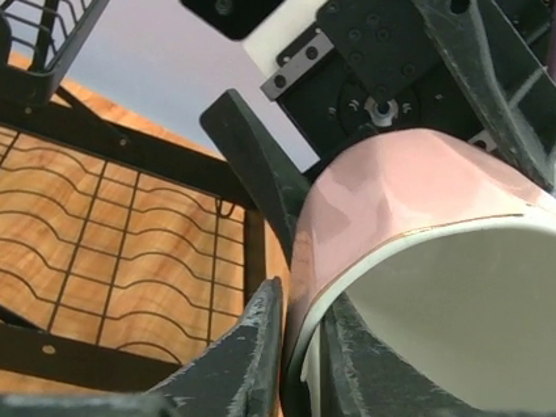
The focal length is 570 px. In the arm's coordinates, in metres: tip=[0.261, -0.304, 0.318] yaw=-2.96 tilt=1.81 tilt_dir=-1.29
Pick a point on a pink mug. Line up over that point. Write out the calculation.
Pink mug: pixel (488, 285)
Spot straight below the gripper: (302, 291)
Offset right in the picture: about 0.045 m
Offset up in the picture: about 0.001 m
Picture right, in the arm's axes = (cos(yaw), sin(yaw)) = (cos(-2.96), sin(-2.96)) = (-0.984, -0.181)
Picture up, in the arm's axes = (-sin(yaw), cos(yaw)) = (0.181, -0.984)
Move = offset right * picture right + offset up * picture up = 0.045 * (-0.984, -0.181) + 0.001 * (0.181, -0.984) = (-0.044, -0.009) m
Target = tip + move = (0.261, -0.304) + (-0.044, -0.009) = (0.217, -0.313) m
Distance to move = sqrt((-0.044)^2 + (-0.009)^2) = 0.045 m
Lined up before the move (within 0.02 m)? 0.045 >= 0.02, so no
